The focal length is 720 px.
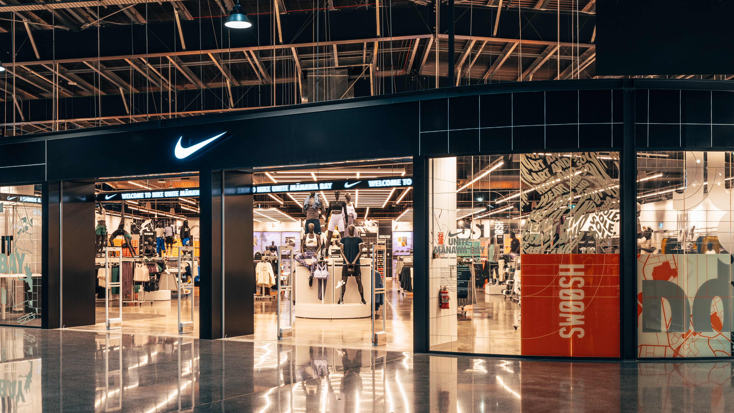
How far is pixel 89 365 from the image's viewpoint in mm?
9487

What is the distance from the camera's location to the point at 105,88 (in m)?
20.6

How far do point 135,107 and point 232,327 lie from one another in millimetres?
9573

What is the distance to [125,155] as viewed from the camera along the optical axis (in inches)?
520

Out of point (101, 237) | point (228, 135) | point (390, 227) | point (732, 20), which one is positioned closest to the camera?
point (732, 20)

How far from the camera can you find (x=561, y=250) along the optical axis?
32.6ft

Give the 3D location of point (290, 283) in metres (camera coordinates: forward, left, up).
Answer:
(12.47, 1.34, -1.34)

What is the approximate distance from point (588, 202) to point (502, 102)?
1826 mm

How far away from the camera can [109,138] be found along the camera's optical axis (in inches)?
526

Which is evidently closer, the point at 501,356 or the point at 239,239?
the point at 501,356

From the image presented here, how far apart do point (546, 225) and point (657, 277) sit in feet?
5.49

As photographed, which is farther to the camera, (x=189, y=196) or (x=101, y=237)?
(x=101, y=237)

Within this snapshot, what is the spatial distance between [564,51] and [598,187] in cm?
761

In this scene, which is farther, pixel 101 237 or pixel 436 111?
pixel 101 237

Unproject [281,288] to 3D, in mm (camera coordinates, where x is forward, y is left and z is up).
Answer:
(15091, 1808, -1707)

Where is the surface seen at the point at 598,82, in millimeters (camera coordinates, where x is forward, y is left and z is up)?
(9864, -3193, 1709)

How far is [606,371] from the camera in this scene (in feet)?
29.9

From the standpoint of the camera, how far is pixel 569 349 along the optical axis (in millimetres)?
9900

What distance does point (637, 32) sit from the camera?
32.6ft

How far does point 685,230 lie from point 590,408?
4.08 meters

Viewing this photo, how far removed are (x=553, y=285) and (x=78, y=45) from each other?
10.8 metres

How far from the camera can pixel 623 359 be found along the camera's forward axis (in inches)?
386

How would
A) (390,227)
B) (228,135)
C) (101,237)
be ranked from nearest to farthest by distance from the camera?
(228,135) < (101,237) < (390,227)
